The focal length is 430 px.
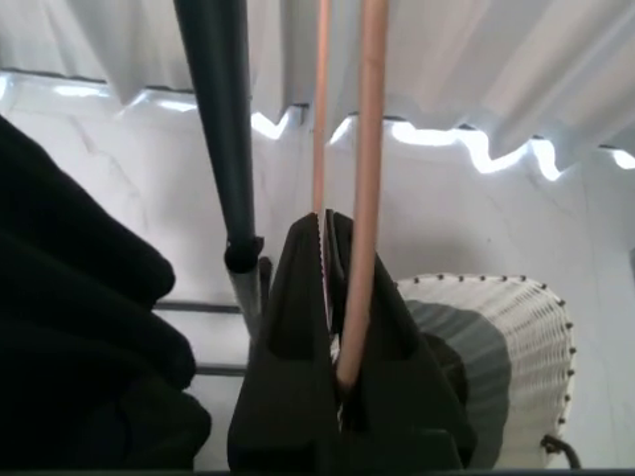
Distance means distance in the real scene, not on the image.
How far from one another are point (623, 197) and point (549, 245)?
0.283 metres

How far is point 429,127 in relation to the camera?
3.929 feet

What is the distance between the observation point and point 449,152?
120.8 centimetres

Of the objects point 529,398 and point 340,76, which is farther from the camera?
point 340,76

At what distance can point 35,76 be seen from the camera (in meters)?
1.129

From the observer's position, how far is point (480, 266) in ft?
3.710

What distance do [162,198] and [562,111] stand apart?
3.294 ft

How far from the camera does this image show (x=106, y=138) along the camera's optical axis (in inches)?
43.77

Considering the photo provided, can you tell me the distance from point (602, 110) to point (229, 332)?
1.008 m

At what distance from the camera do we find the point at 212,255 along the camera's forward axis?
41.32 inches

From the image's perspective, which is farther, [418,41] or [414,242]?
[414,242]

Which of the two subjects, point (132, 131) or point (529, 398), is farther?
point (132, 131)

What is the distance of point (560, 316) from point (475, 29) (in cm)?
56.4

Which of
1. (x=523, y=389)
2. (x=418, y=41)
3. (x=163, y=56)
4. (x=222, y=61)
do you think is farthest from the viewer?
(x=163, y=56)

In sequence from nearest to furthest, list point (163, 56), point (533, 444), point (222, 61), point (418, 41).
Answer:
point (222, 61) → point (533, 444) → point (418, 41) → point (163, 56)

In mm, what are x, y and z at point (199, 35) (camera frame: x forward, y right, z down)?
(124, -35, -60)

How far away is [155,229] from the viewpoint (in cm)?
105.6

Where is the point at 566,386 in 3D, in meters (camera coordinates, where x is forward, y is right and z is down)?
(0.593, 0.333, 0.200)

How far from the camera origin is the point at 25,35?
102.8 cm

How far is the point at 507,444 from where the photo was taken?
0.659 m

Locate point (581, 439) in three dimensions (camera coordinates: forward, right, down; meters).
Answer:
(1.014, 0.603, 0.464)

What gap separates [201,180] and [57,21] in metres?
0.511

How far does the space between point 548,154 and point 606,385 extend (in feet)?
2.000
